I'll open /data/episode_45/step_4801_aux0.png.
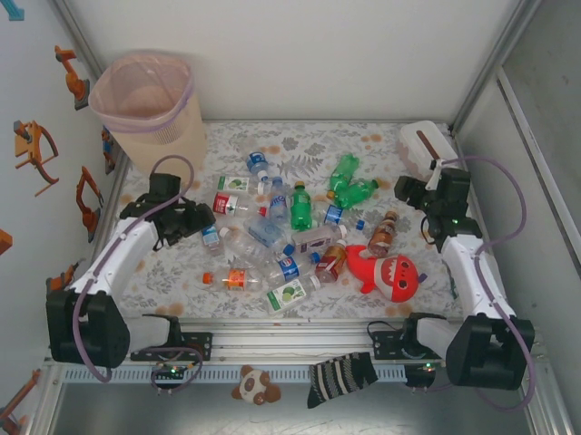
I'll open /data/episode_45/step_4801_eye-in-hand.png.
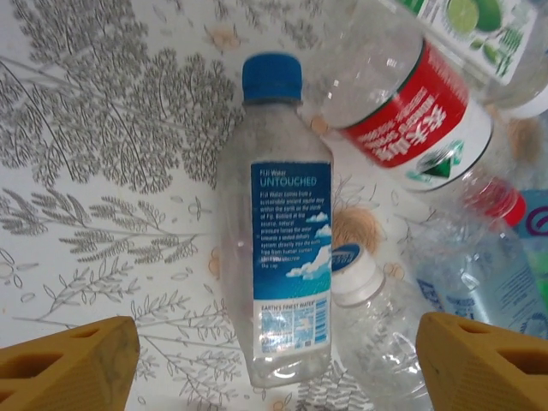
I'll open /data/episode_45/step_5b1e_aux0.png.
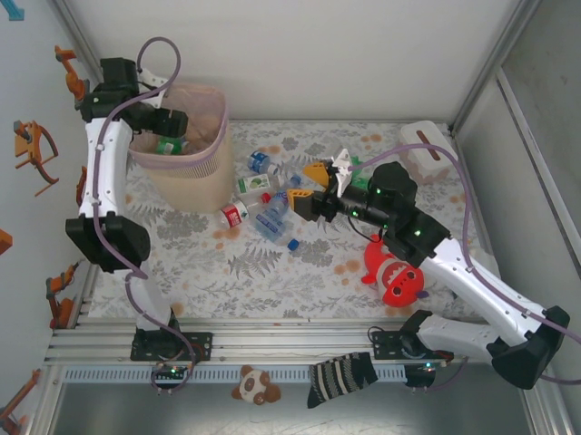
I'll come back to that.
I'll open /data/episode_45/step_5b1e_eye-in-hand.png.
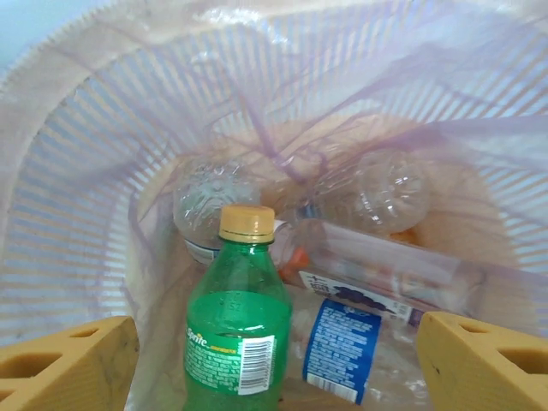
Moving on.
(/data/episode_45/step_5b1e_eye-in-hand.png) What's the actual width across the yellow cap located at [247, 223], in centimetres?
I'd put it at 2.0 centimetres.

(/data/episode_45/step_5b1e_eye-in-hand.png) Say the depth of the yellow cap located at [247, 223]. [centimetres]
Estimated at 17.7 centimetres.

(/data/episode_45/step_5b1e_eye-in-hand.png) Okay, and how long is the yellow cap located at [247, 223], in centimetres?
I'd put the yellow cap located at [247, 223] at 3.0 centimetres.

